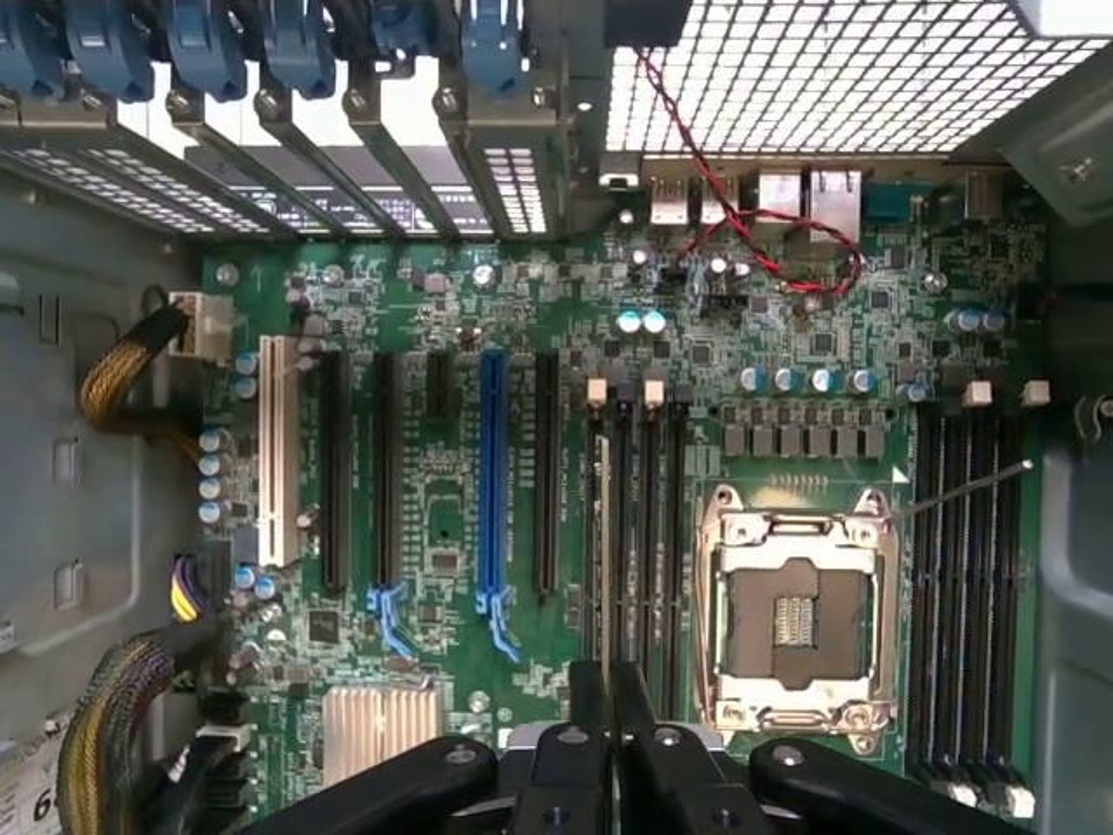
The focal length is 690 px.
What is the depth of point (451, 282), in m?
0.265
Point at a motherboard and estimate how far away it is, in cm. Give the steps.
Position in the image: (496, 465)
Edge pixels: (206, 528), (1037, 514)
Apparent size = √((1037 - 206)² + (528 - 514)²) = 831 px
Physical size ≈ 32.2 cm
Depth = focal length · physical size / apparent size = 690 · 32.2 / 831 = 26.7 cm
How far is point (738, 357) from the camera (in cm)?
26.2
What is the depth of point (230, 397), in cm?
26.7
